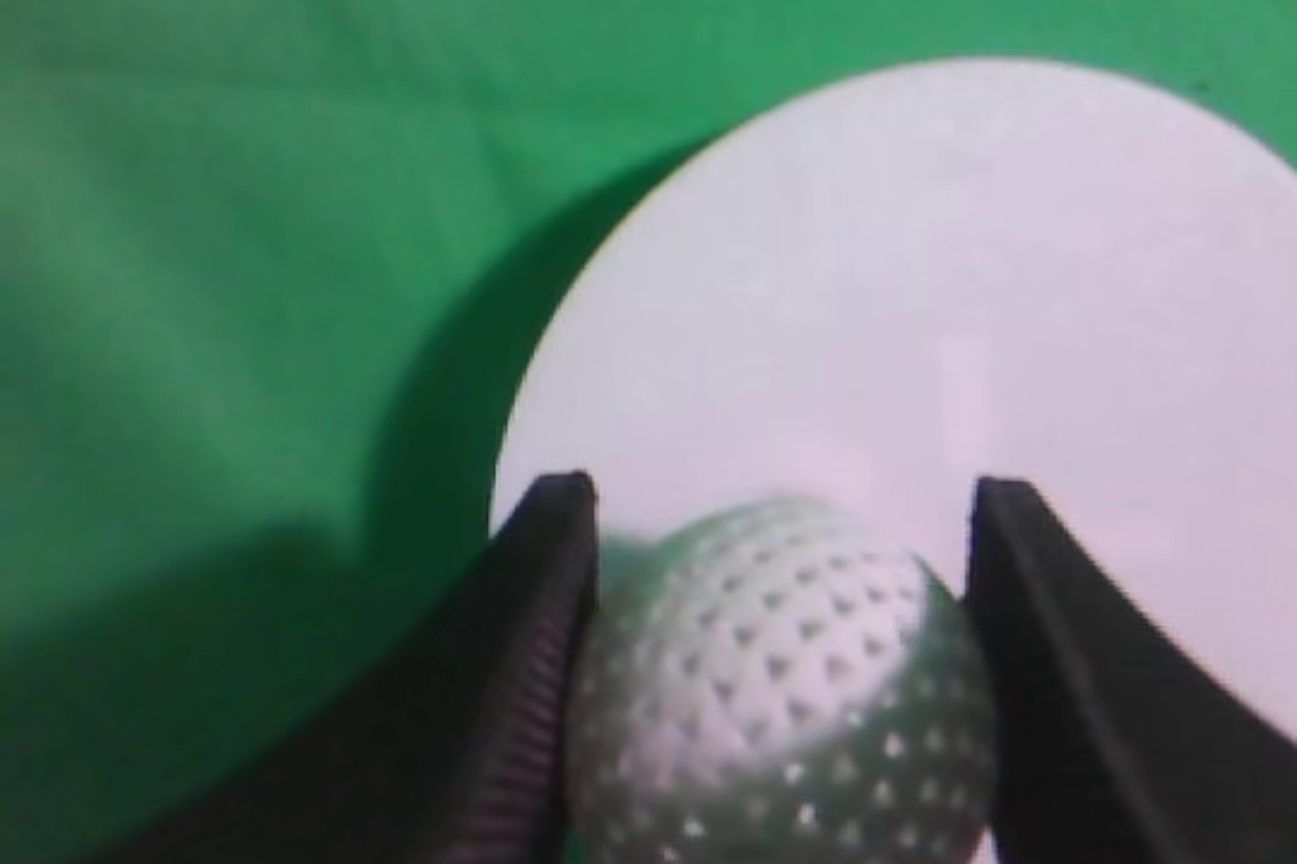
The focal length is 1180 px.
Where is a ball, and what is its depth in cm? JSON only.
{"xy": [783, 711], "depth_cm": 9.1}
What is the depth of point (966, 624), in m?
0.103
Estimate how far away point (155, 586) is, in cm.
17.1
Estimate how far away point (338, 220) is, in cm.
16.6
